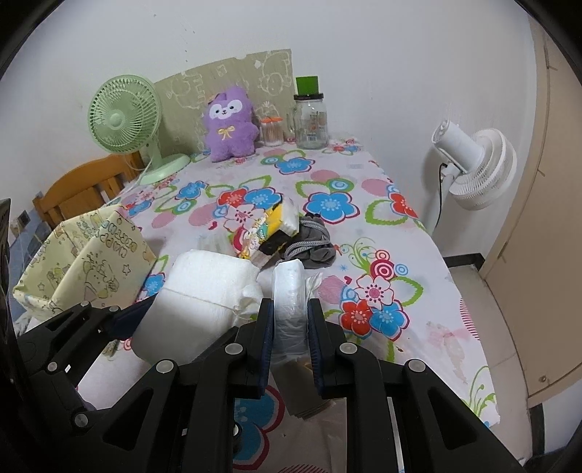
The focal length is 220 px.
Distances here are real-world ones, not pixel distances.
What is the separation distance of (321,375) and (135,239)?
0.874 ft

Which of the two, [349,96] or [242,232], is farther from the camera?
[349,96]

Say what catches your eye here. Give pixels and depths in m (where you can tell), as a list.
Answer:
- grey drawstring pouch [313, 243]: 0.213 m
- narrow white plastic-wrapped roll [288, 302]: 0.115 m
- wooden chair [84, 188]

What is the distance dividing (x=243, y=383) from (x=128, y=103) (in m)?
0.580

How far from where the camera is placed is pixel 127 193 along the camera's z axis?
0.503 metres

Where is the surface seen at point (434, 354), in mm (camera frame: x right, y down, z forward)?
(125, 91, 148)

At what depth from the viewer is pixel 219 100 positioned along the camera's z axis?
0.496 m

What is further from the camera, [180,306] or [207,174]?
[207,174]

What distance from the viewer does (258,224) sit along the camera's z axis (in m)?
0.241

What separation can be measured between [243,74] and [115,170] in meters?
0.572

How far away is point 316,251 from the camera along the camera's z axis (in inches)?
8.71

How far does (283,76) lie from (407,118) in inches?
16.00

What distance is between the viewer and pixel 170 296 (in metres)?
0.124

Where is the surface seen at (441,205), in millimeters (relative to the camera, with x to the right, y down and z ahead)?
(487, -142, 585)

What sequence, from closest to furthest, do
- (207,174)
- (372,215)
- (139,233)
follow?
(139,233), (372,215), (207,174)

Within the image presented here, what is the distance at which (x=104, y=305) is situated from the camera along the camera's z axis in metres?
0.171

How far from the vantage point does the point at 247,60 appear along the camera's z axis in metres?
0.455

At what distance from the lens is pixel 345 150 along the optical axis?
0.492 metres
